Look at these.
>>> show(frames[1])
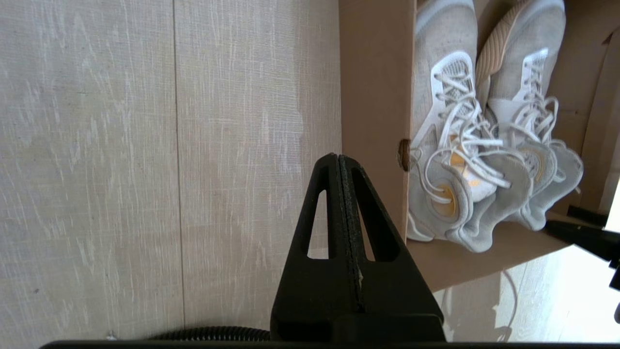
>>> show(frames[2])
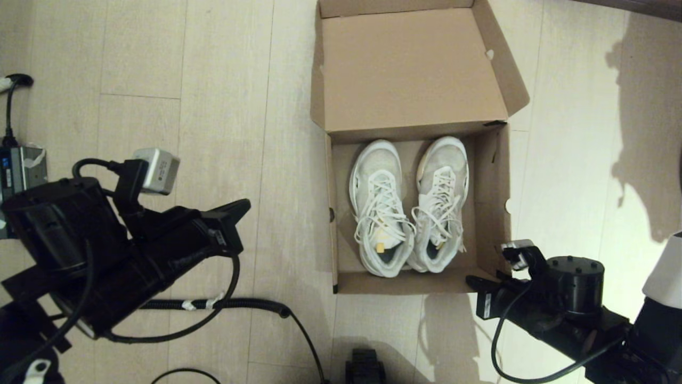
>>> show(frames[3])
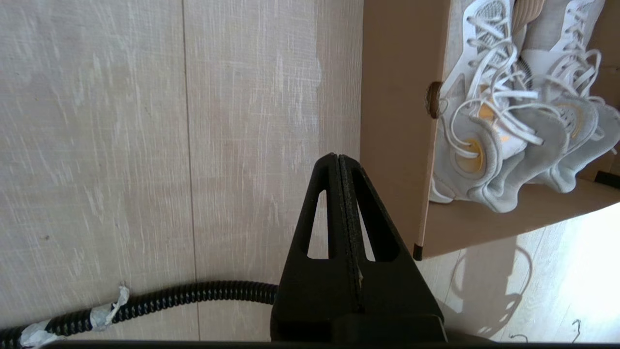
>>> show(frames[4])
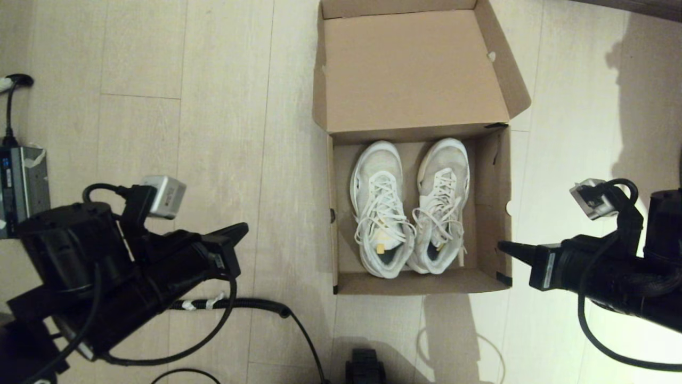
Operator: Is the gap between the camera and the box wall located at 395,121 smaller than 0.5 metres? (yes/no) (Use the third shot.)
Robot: Yes
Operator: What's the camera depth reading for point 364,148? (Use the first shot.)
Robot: Point 364,148 appears at a camera distance of 0.328 metres.
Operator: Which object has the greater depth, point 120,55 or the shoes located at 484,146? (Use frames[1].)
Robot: Between point 120,55 and the shoes located at 484,146, the one lying at greater depth is the shoes located at 484,146.
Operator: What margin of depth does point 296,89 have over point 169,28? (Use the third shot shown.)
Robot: From the camera, point 296,89 is more distant than point 169,28 by 0.056 metres.
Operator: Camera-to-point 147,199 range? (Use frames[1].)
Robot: Looking through the camera, point 147,199 is about 0.314 metres away.
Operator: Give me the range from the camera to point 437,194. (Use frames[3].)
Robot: Looking through the camera, point 437,194 is about 0.371 metres away.
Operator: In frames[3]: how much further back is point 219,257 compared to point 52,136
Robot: Behind point 52,136, at a greater camera distance, sits point 219,257, by 0.095 metres.
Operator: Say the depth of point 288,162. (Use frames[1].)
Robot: The range from the camera to point 288,162 is 0.358 metres.
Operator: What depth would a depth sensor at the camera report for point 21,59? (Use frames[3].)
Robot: Measured from the camera, point 21,59 is 0.243 metres away.
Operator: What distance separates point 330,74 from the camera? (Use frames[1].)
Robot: The camera sees point 330,74 at a depth of 0.349 metres.
